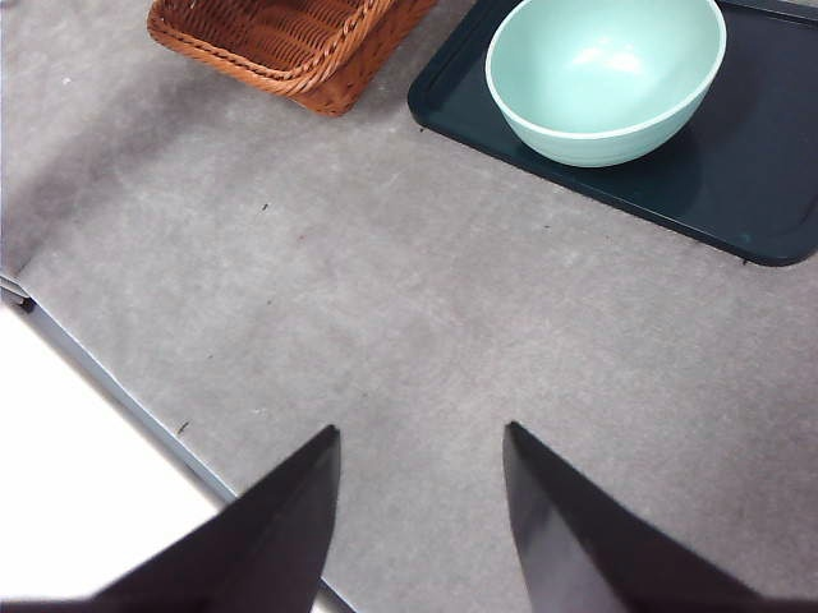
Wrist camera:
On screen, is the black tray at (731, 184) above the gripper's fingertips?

Yes.

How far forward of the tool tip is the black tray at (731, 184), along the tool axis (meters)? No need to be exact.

0.21 m along the approach axis.

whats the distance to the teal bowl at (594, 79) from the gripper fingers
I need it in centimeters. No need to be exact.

Around 32 cm, I'd say.

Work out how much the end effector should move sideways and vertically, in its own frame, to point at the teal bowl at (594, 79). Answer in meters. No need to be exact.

It's 0.11 m right and 0.07 m up.

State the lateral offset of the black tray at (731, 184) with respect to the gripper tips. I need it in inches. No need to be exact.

That's 7 in right.

